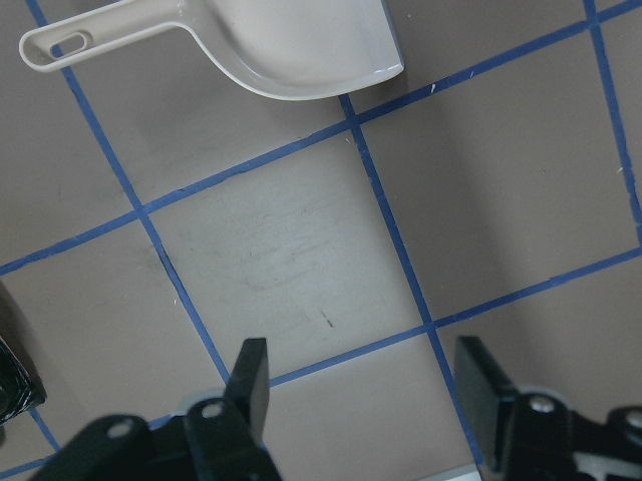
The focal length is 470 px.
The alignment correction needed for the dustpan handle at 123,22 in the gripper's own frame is 18.4 centimetres to the left and 16.6 centimetres up.
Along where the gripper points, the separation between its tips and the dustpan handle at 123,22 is 25.6 centimetres.
